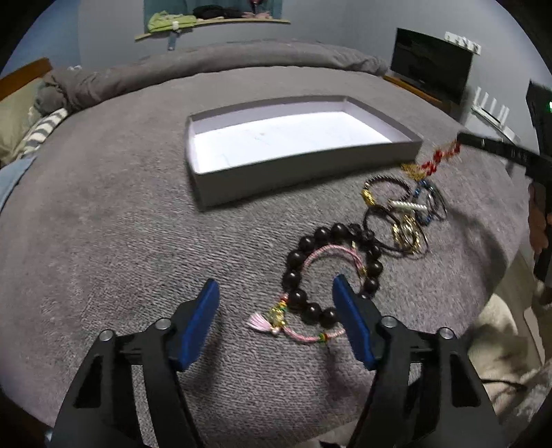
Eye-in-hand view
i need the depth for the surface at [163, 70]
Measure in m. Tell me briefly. The surface at [163, 70] appears at a camera distance of 0.561 m.
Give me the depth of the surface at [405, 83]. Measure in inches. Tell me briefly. The surface at [405, 83] is at a depth of 41.8 in.
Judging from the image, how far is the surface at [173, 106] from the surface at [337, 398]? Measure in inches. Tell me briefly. From the surface at [173, 106] to the surface at [337, 398] it is 22.2 in.
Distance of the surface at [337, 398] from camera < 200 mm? Yes
